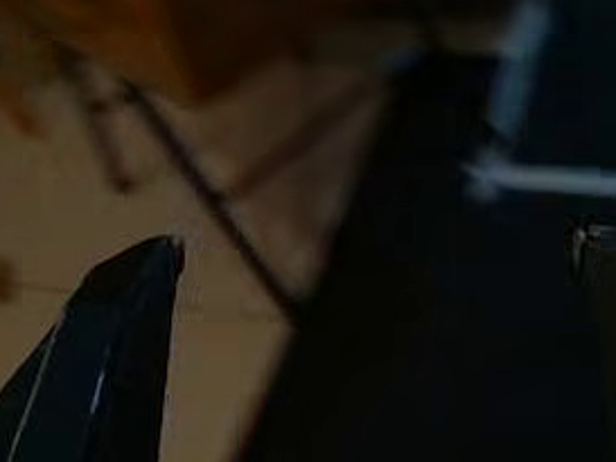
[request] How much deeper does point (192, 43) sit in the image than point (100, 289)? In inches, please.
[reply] ~27.6 inches
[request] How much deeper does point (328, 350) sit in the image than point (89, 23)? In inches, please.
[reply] ~7.2 inches
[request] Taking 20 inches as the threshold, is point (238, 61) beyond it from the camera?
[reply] yes
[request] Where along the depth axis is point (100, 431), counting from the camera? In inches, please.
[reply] ~3.1 inches
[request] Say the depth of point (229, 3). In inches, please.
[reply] ~31.3 inches
